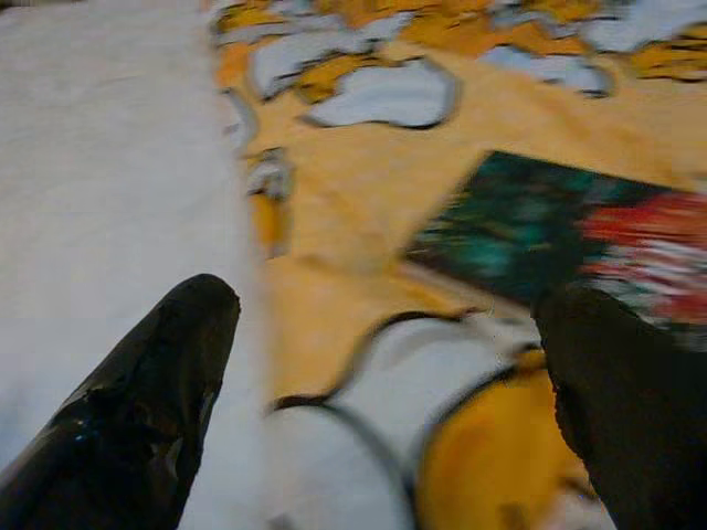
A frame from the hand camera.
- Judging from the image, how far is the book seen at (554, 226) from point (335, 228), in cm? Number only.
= 13.2
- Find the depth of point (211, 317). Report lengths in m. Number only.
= 0.086
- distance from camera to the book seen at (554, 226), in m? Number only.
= 0.262
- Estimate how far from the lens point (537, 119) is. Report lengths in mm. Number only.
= 332
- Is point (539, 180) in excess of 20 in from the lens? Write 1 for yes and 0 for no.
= 0
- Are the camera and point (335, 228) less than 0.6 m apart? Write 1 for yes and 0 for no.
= 1
